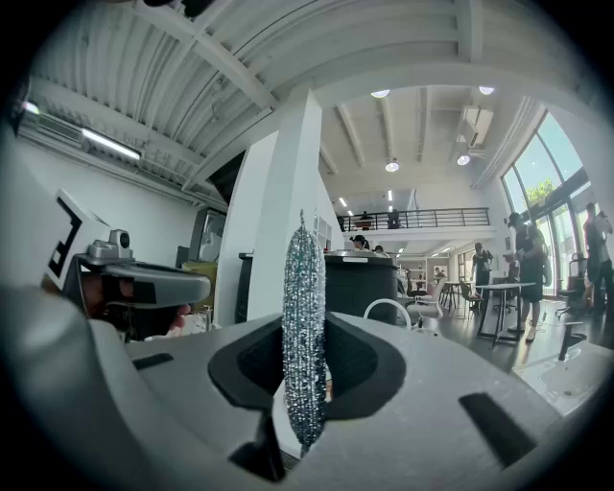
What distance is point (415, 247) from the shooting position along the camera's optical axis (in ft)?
18.116

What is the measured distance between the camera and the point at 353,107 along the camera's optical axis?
323.0 cm

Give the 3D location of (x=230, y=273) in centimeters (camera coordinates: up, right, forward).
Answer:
(-34.2, -80.3, 131.7)

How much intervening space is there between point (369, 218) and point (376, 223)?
17.40 inches

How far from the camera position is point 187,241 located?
2.909 meters

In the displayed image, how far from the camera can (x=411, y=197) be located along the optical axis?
5551mm

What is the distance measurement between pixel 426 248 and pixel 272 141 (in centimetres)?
689.9

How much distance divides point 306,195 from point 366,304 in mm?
695

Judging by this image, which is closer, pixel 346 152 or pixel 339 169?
pixel 346 152

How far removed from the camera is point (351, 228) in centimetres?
674.8

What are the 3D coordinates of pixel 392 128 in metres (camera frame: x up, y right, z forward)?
(3.705, 2.741, 3.720)

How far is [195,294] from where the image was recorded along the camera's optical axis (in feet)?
0.350

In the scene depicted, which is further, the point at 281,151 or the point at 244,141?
the point at 244,141

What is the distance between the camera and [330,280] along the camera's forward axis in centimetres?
81.1

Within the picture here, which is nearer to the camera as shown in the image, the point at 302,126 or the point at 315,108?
the point at 302,126

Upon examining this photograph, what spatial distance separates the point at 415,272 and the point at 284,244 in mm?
6393

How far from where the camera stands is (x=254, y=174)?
164.0 cm

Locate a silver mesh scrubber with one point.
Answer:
(304, 325)
